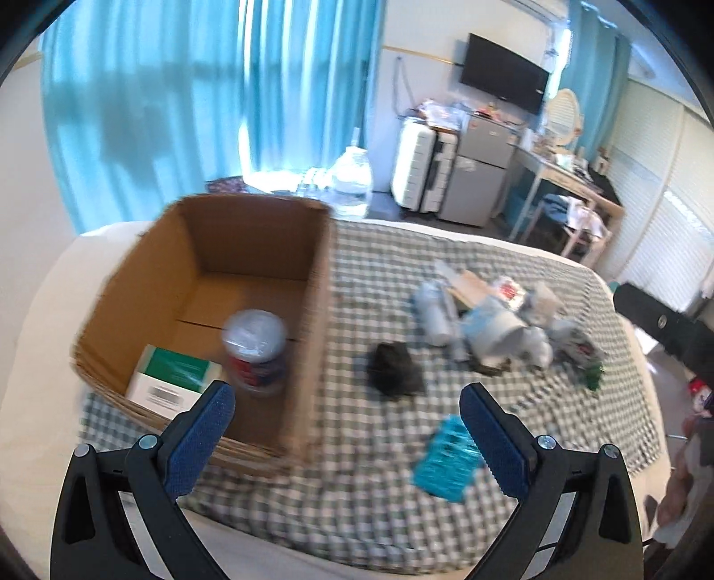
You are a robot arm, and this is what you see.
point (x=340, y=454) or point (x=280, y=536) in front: point (x=280, y=536)
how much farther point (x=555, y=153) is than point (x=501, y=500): 112.2 cm
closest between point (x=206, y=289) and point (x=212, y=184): point (x=206, y=289)
